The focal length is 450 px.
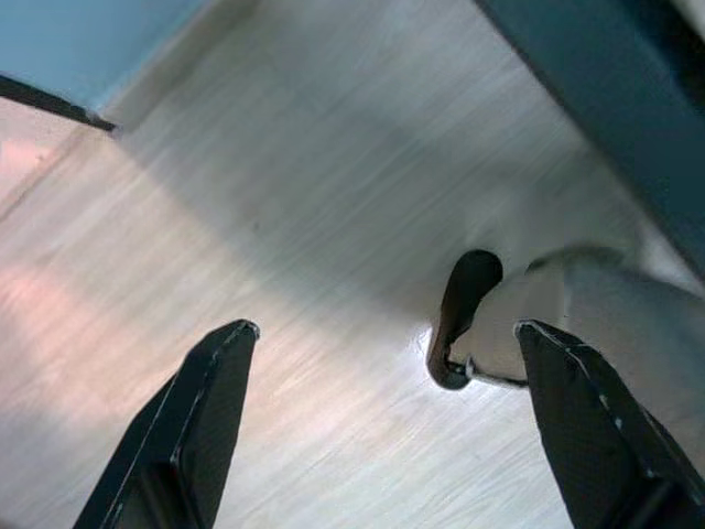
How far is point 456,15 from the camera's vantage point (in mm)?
584

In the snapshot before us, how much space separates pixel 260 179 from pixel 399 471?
45.4 cm

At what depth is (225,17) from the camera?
57.7cm

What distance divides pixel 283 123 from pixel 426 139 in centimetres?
19.5

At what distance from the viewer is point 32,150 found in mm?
633

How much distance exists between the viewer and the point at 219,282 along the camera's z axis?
632 mm

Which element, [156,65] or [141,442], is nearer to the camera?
[141,442]

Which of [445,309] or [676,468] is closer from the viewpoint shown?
[676,468]

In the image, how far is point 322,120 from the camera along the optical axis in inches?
23.80

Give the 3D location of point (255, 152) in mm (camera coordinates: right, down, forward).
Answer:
(-140, -151, 614)

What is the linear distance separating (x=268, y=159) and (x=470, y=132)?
10.83 inches

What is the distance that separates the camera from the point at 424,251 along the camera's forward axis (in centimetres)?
61.0

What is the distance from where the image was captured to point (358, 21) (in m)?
0.59

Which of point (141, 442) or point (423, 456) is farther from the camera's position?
point (423, 456)

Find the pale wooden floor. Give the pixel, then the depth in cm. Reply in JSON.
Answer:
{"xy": [275, 219], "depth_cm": 61.9}

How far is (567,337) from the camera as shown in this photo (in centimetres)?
10.0

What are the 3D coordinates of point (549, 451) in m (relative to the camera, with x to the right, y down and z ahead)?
(0.041, 0.040, 0.095)
